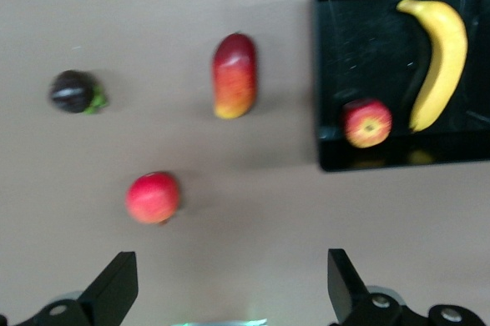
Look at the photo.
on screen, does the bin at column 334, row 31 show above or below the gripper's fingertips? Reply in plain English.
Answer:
The bin at column 334, row 31 appears above the gripper's fingertips in the picture.
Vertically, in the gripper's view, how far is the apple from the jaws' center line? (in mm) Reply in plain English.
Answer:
It's 54 mm up.
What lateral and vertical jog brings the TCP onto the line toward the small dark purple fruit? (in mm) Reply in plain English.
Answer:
241 mm left and 97 mm up should do it.
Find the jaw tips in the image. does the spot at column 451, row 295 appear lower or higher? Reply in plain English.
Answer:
The spot at column 451, row 295 is lower in the image.
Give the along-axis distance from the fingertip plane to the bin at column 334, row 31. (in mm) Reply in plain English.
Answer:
Approximately 323 mm.
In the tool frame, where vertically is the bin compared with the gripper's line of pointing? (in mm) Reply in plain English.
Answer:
A correction of 186 mm up.
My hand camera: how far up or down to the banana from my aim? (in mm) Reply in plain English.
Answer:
Looks like 147 mm up.
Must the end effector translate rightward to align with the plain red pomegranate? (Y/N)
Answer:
N
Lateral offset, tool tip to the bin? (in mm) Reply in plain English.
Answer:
126 mm right, roughly.
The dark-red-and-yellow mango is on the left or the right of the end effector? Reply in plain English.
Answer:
Left, as far as I can tell.
